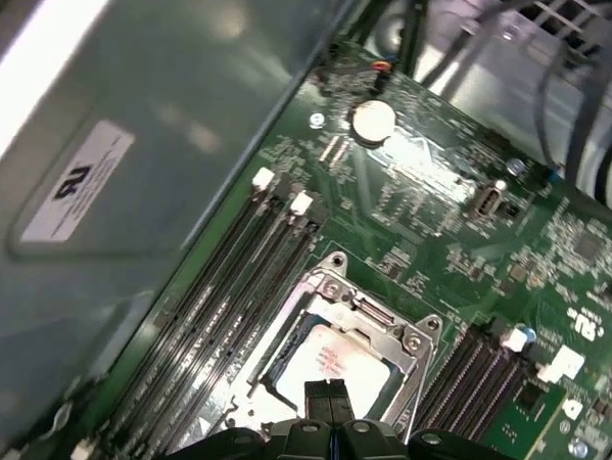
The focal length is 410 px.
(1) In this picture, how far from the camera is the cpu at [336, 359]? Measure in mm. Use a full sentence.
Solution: The cpu at [336, 359] has a depth from the camera of 188 mm.
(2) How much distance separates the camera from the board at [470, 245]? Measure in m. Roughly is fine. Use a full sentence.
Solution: The board at [470, 245] sits 0.20 m from the camera.
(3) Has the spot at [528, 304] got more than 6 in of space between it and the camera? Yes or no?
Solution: yes
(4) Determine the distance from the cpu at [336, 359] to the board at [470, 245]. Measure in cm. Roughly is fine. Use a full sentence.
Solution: As the crow flies, the cpu at [336, 359] to the board at [470, 245] is 9 cm.
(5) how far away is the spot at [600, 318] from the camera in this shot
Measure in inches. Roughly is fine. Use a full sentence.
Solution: From the lens, the spot at [600, 318] is about 8 in away.
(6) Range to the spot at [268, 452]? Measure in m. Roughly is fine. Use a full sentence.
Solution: Relative to the camera, the spot at [268, 452] sits at a depth of 0.10 m.
